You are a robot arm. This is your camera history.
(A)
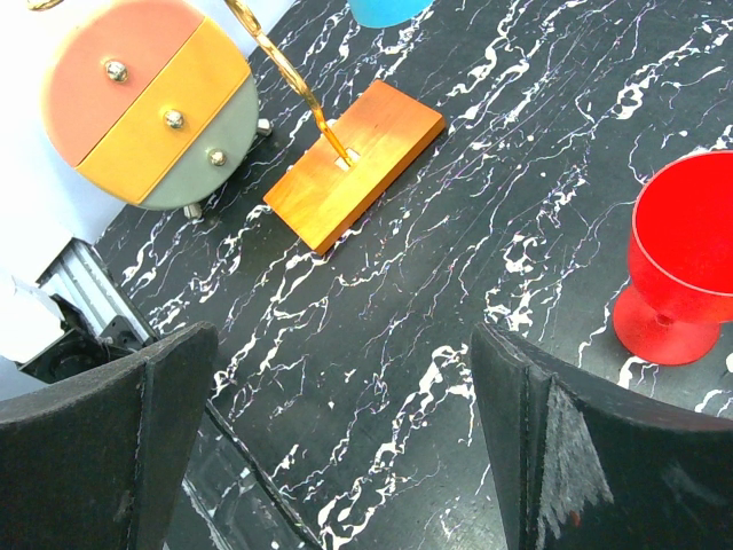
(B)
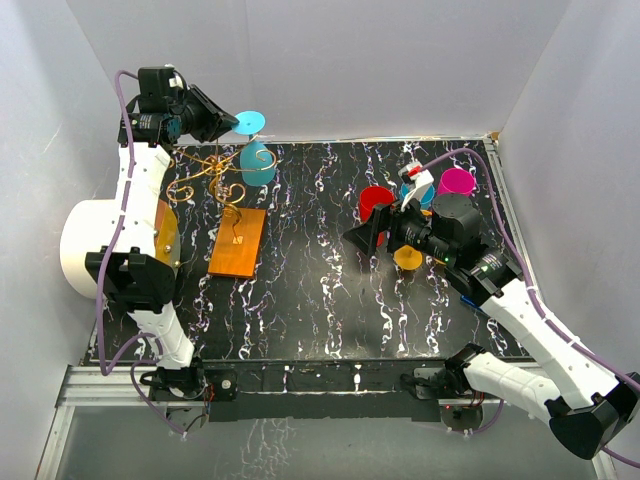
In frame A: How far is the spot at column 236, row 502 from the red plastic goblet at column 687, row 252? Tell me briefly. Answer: Straight line: 45.2 centimetres.
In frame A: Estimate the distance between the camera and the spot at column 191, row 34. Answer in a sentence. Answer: I'd estimate 48.4 centimetres.
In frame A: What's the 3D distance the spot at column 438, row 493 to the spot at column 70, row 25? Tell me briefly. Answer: roughly 54.8 centimetres
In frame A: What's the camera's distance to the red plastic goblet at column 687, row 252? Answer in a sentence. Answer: The red plastic goblet at column 687, row 252 sits about 29.5 centimetres away.
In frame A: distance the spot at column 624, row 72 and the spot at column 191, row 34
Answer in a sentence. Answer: That's roughly 46.0 centimetres.
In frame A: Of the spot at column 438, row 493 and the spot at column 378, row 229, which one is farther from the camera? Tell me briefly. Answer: the spot at column 378, row 229
